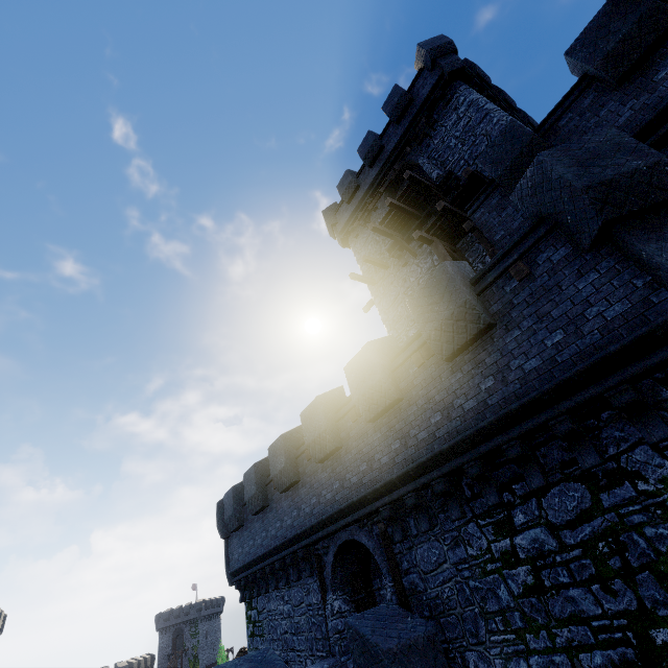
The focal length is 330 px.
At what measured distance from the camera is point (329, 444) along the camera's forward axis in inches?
410

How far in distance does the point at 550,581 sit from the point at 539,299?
491cm

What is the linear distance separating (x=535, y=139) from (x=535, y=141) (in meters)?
0.05

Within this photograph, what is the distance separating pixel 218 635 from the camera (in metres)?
79.6

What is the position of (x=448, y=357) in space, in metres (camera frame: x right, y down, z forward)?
(2.51, 0.52, 7.34)

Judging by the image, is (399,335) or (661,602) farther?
(399,335)

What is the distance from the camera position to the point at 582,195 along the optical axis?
207 inches

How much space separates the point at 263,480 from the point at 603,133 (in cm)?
1531

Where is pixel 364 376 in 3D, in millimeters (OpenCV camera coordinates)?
(848, 1164, 9195)

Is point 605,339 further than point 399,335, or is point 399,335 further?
point 399,335

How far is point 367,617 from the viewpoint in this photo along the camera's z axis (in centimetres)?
711

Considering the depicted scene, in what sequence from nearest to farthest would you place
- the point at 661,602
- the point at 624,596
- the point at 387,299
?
the point at 661,602, the point at 624,596, the point at 387,299

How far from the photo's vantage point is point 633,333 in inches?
193

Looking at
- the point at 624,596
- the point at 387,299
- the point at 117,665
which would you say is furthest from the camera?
the point at 117,665

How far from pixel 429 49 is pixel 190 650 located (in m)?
106

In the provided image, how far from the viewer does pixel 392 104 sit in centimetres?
1800

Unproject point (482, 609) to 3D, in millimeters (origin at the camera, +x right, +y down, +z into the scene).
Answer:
(2938, 5433, 6598)

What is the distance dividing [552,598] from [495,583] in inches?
41.6

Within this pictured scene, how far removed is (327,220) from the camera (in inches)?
882

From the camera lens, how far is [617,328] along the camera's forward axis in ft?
16.8

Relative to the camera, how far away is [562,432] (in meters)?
5.62

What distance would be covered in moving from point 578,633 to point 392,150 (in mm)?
19659
